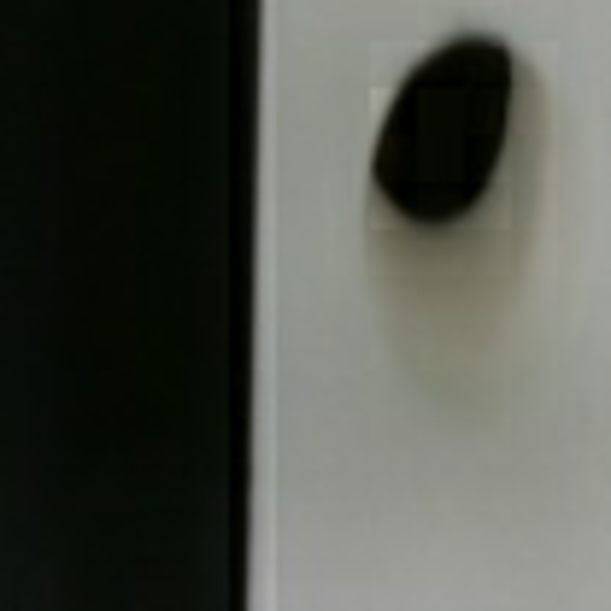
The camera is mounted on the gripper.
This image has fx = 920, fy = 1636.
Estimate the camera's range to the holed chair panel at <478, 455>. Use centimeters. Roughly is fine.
7 centimeters.

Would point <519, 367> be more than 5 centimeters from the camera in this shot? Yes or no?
Yes.

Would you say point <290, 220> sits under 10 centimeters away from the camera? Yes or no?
Yes.

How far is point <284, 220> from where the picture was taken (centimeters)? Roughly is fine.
7 centimeters.

